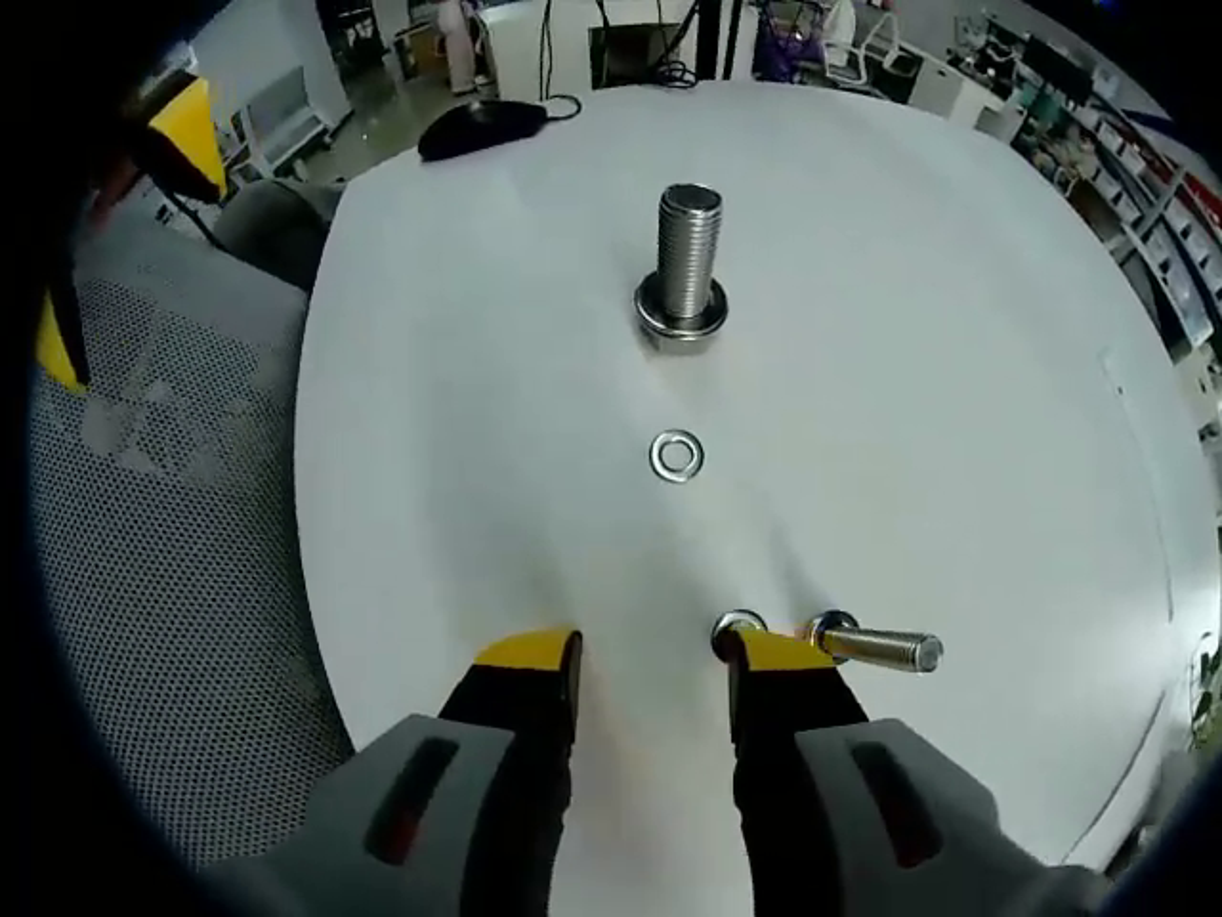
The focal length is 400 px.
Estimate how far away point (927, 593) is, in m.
0.124
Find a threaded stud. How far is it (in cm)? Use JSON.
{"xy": [688, 245], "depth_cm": 11.1}
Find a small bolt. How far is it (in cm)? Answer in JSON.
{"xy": [871, 646], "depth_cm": 8.6}
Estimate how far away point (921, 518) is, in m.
0.135
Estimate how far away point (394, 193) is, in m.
0.226
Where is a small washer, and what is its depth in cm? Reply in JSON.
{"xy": [676, 459], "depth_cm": 14.6}
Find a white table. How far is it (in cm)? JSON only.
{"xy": [955, 383], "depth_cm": 15.7}
